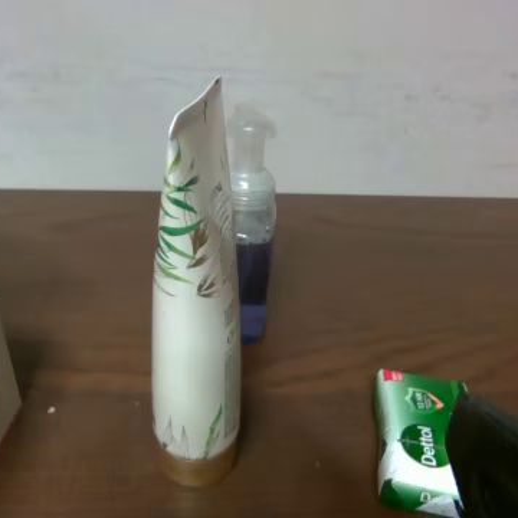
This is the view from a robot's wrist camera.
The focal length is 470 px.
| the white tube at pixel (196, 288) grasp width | 1.5in |
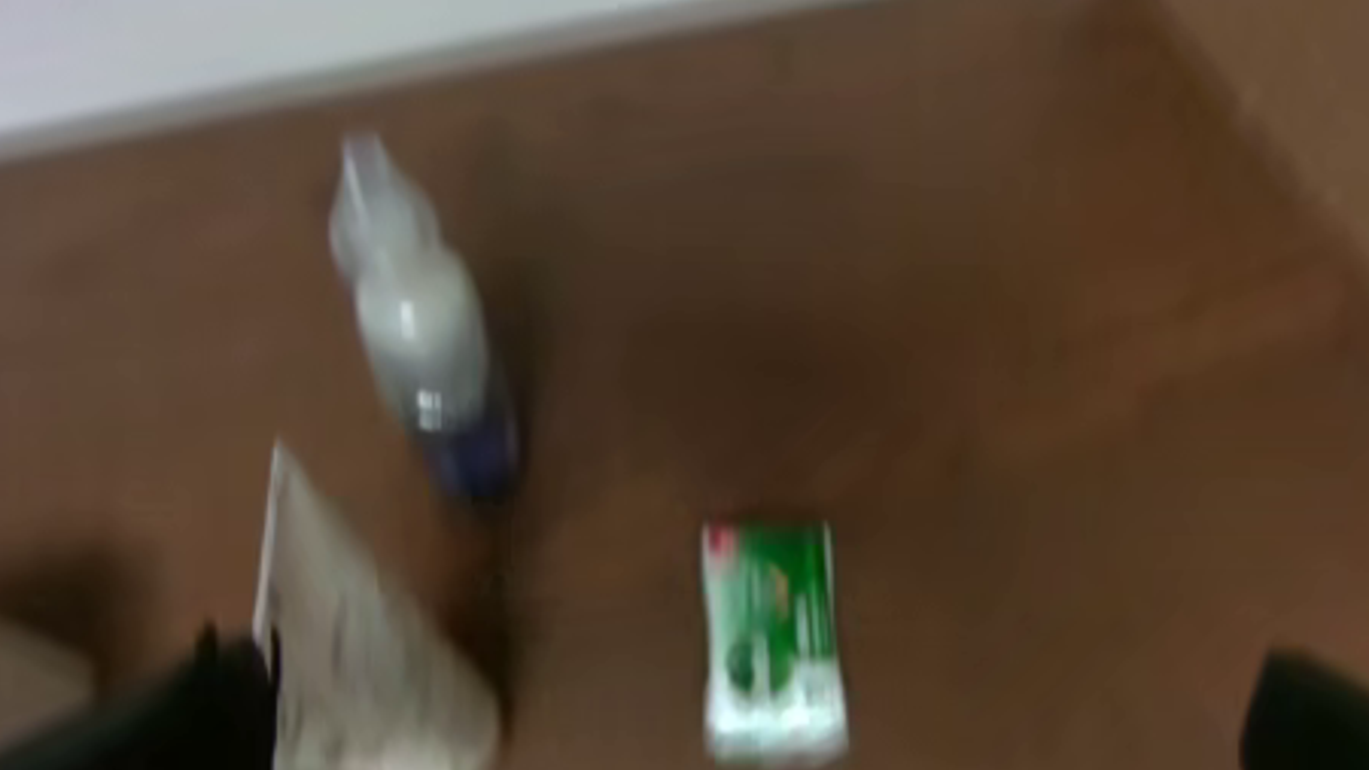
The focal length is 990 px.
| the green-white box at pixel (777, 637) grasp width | 2.1in |
